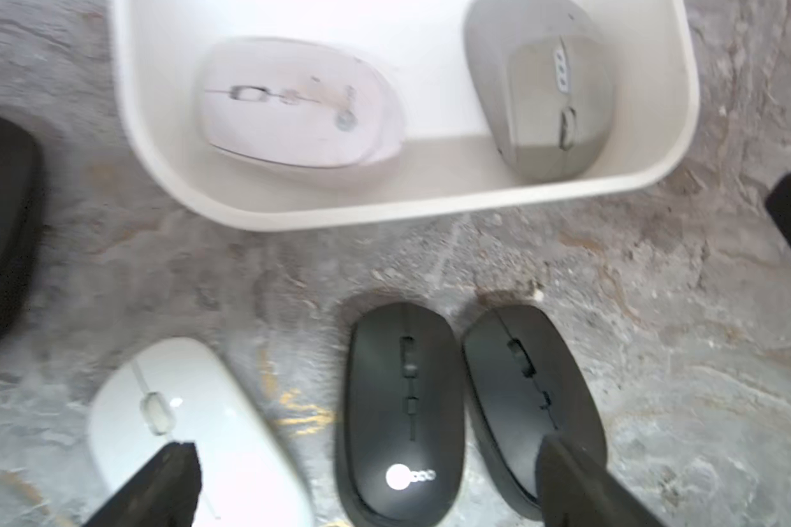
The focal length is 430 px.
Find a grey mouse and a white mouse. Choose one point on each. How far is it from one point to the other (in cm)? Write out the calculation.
Grey mouse: at (538, 51), depth ≈ 20.8 cm
White mouse: at (299, 110), depth ≈ 19.1 cm
Offset in the image plane ≈ 11.7 cm
Depth offset = 20.8 − 19.1 = 1.7 cm
Distance = √(offset in the image plane² + depth offset²) = √(11.7² + 1.7²) = 11.8 cm
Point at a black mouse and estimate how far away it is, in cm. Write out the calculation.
Location: (401, 410)
Edges: (340, 418), (464, 424)
Apparent size = √((464 − 340)² + (424 − 418)²) = 124 px
Physical size ≈ 5.6 cm
Distance = focal length × physical size ÷ apparent size = 430 × 5.6 ÷ 124 = 19.4 cm
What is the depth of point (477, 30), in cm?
22.9
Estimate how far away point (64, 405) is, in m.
0.185
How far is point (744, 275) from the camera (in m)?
0.268
